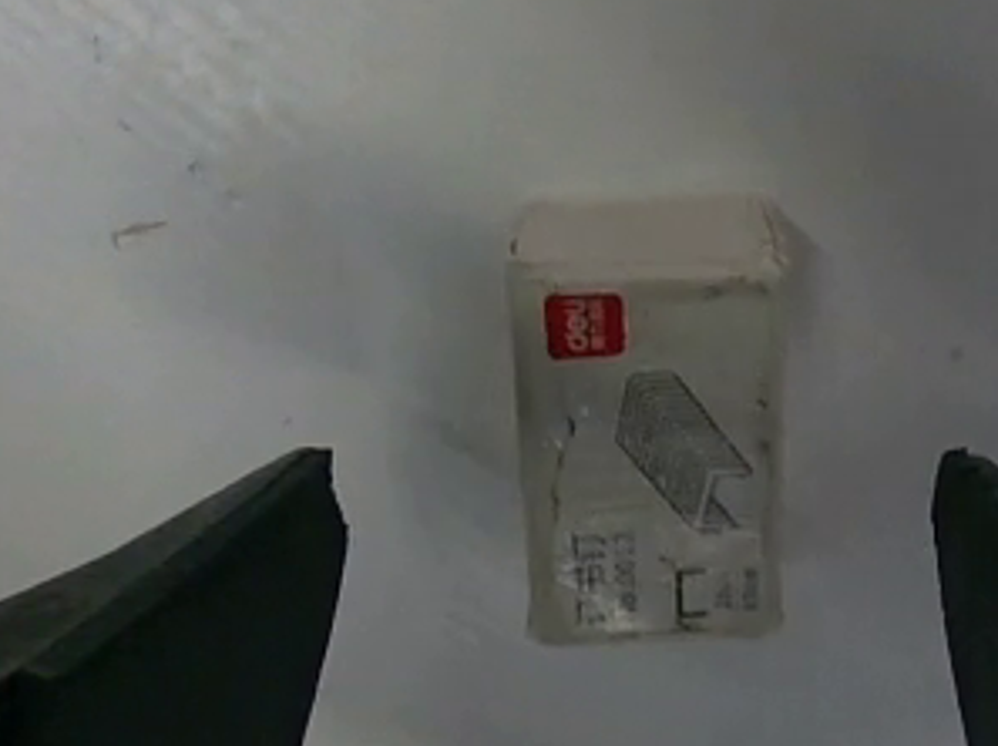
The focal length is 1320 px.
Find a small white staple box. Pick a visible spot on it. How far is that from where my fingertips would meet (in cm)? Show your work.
Where the fingertips would meet: pixel (632, 482), depth ≈ 14.9 cm
Small white staple box: pixel (650, 411), depth ≈ 14.9 cm
Forward = object depth - fingertip depth = 14.9 - 14.9 = 0.0 cm
Right of the fingertips ≈ 0.2 cm
Down from the fingertips ≈ -0.8 cm
Total distance = √(forward² + right² + down²) = √(0.0² + 0.2² + (-0.8)²) = 0.8 cm
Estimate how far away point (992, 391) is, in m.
0.165
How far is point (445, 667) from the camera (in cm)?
18.2
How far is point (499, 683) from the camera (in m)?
0.184
